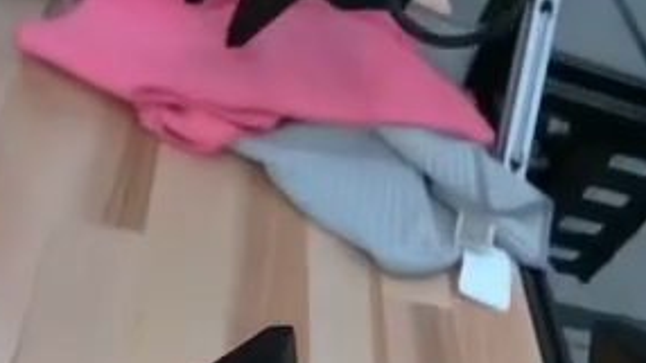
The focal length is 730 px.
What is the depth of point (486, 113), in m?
0.575
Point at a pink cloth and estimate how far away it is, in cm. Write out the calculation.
Position in the image: (333, 66)
Edges: (67, 11), (476, 141)
Size in the image = sqrt((476 - 67)^2 + (141 - 11)^2) = 429 px
Real size ≈ 27.7 cm
Depth = focal length * real size / size in the image = 730 * 27.7 / 429 = 47.1 cm
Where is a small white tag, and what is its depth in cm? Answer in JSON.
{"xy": [484, 280], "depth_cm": 44.9}
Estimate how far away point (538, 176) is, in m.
0.664
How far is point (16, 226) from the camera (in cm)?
35.6
